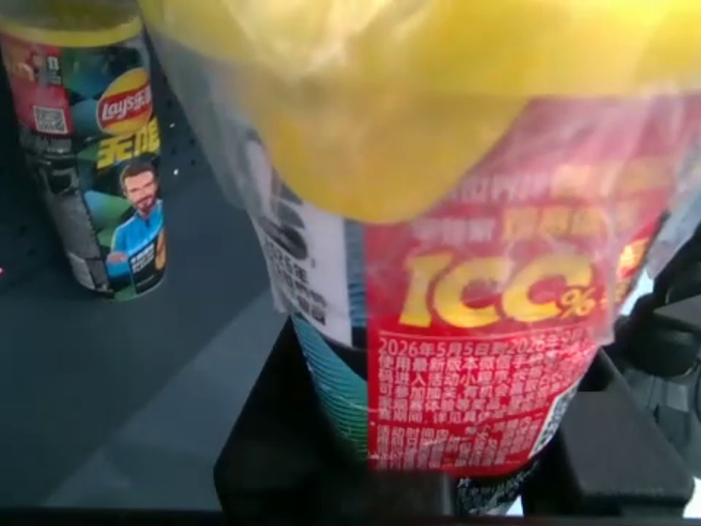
[request] What is the true 3D distance from the point at <249, 306> to the can at <94, 161>? Give it in cm. Just the number.
[reply] 15.7
[request] In terms of distance to the camera, which is greater: the can at <94, 161> or the point at <62, 69>?
[reply] can at <94, 161>
[request] distance the point at <145, 361> and the point at <117, 341>
Give it in cm. Just the number.
[reply] 2.7
